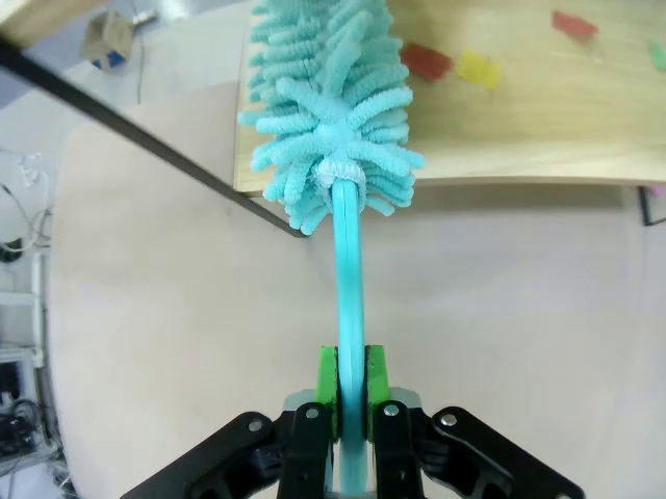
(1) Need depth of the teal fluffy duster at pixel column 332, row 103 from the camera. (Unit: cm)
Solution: 14.3 cm
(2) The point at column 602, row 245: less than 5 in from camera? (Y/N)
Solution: N
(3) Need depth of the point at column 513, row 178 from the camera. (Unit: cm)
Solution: 18.7 cm
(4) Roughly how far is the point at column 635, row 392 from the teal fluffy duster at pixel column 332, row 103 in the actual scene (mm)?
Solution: 392 mm
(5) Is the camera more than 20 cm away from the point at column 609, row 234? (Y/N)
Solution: Y
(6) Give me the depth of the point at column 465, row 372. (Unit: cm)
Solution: 33.0 cm
